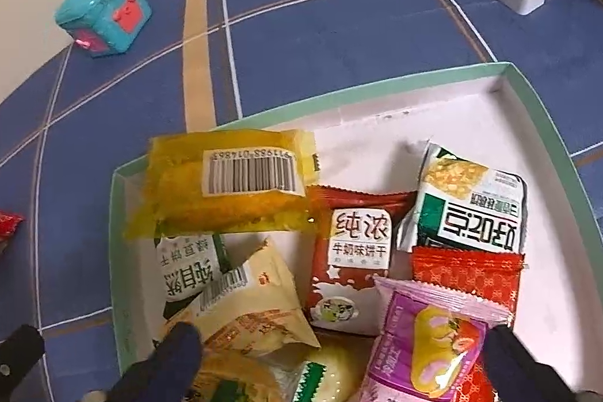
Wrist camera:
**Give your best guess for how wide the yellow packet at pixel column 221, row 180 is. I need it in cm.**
approximately 5.2 cm

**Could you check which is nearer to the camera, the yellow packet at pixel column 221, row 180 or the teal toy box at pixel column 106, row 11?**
the yellow packet

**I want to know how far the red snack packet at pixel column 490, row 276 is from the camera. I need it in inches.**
approximately 6.4 in

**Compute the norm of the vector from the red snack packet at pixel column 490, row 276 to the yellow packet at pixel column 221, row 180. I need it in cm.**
approximately 13.8 cm

